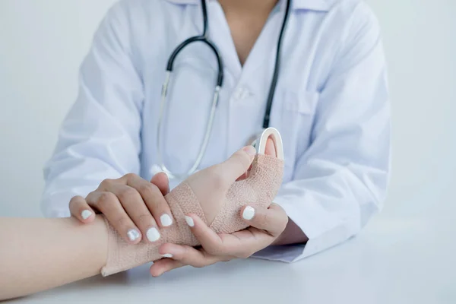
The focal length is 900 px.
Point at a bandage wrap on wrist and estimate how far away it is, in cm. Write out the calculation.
Pixel: (191, 204)
Opposite edges: (101, 271), (282, 172)
Span in pixels = √((282 - 101)² + (271 - 172)²) = 206 px
Physical span ≈ 25.0 cm
Depth = focal length × physical span / span in pixels = 900 × 25.0 / 206 = 109.2 cm
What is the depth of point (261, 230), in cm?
114.5
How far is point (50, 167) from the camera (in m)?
1.413
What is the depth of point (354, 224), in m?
1.315
